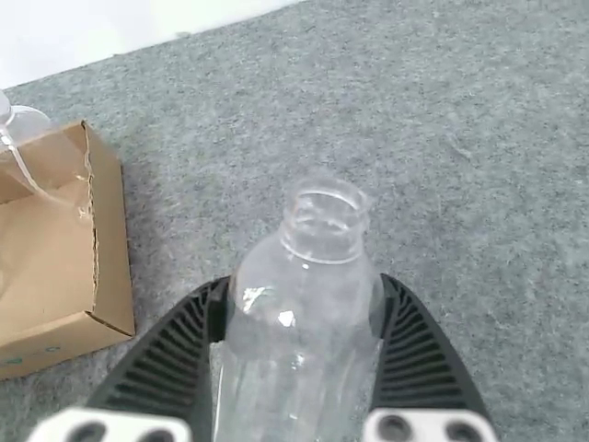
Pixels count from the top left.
Question: Kindly provide the distance between the surface at (317,156) and the surface at (123,268). Roughly is fine.
Answer: About 17 centimeters.

Question: Estimate how far from the lens the surface at (123,268) is. Roughly is fine.
Answer: About 29 centimeters.

Question: How do the surface at (230,271) and the surface at (200,76) compare, which is closer to the camera?
Answer: The surface at (230,271).

